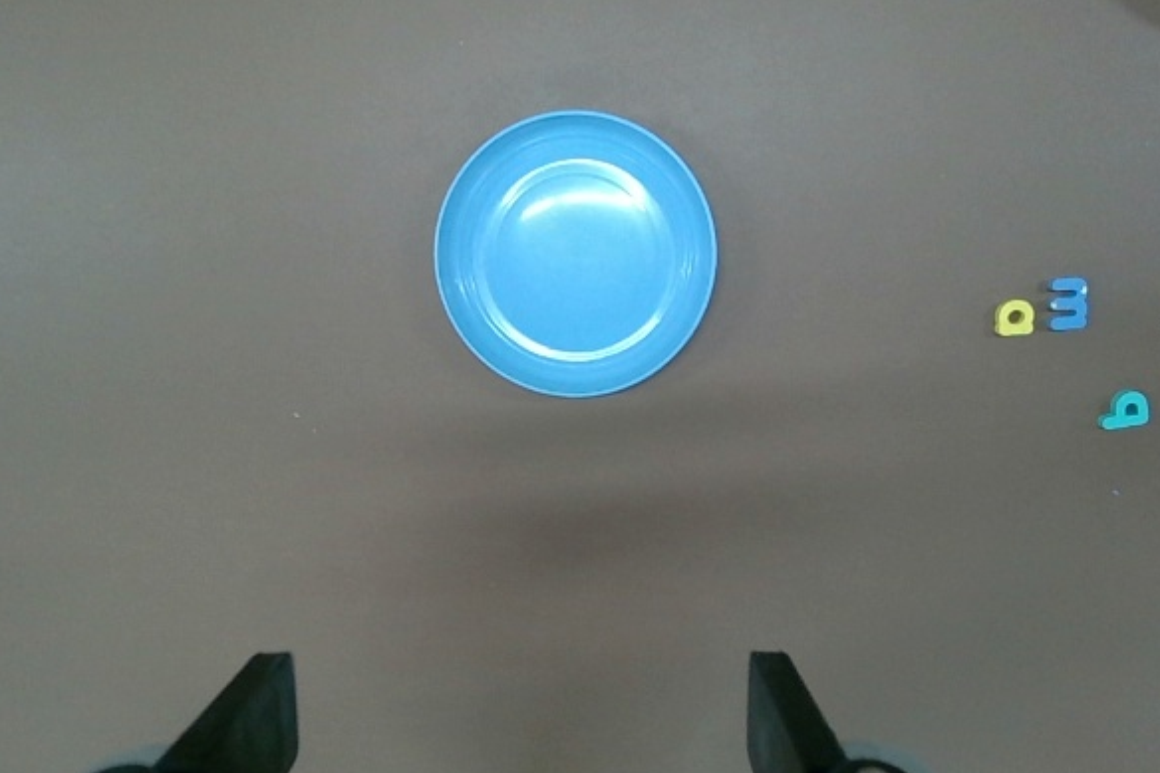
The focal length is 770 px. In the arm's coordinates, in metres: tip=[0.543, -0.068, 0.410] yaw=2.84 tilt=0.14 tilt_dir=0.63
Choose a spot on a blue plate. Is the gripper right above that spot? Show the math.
Blue plate: pixel (577, 235)
Spot straight below the gripper: (605, 351)
Error right in the image: about -0.020 m
Error up in the image: about 0.083 m
Image right, in the arm's axes = (cos(yaw), sin(yaw)) = (cos(2.84), sin(2.84)) = (-0.955, 0.297)
Image up, in the arm's axes = (-sin(yaw), cos(yaw)) = (-0.297, -0.955)
Move = error right * image right + error up * image up = -0.020 * (-0.955, 0.297) + 0.083 * (-0.297, -0.955) = (-0.006, -0.085) m
Target = tip + move = (0.543, -0.068) + (-0.006, -0.085) = (0.537, -0.153) m
Distance to move = sqrt((-0.006)^2 + (-0.085)^2) = 0.085 m
Lined up (within 0.02 m)? 0.085 >= 0.02, so no
